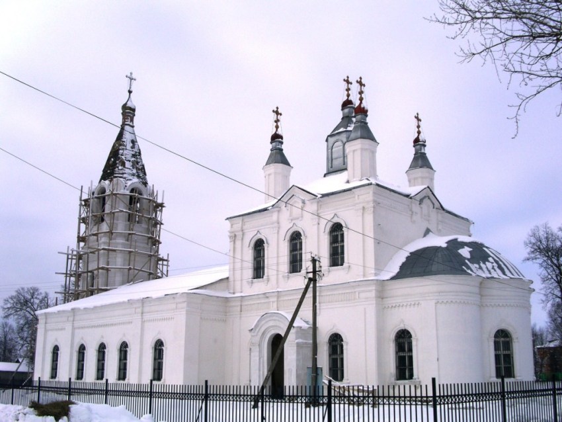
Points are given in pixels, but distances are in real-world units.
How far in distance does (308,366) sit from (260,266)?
6004 mm

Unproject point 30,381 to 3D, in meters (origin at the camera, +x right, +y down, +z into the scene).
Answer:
(-14.19, 9.67, 35.31)

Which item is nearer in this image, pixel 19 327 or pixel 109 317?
pixel 109 317

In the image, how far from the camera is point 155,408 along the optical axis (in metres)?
17.5

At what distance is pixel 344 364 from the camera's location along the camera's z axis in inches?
923

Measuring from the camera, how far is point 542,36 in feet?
25.7

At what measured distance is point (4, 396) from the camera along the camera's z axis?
2259cm

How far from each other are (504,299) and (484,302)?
74cm

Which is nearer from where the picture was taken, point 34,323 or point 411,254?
point 411,254

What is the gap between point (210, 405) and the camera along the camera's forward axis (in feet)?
55.3

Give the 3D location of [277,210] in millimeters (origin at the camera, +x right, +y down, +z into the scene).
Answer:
(-161, -15, 27641)

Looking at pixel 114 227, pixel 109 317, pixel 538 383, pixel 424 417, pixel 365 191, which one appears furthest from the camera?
pixel 114 227

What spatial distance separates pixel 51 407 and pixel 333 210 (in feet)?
46.1

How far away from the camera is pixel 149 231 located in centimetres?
3984

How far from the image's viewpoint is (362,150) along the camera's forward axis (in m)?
26.2

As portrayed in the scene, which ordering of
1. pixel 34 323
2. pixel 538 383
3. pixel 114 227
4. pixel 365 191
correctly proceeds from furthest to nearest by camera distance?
pixel 34 323
pixel 114 227
pixel 365 191
pixel 538 383

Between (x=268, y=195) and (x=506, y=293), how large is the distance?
36.6 feet

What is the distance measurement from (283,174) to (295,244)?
4934 millimetres

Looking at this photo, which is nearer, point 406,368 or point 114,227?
point 406,368

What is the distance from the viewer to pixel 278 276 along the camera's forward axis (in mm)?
26969

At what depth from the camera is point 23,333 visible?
202 ft

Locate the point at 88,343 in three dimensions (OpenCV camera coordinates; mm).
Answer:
(-10009, 6908, 32531)

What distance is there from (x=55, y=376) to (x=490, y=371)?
23.7m
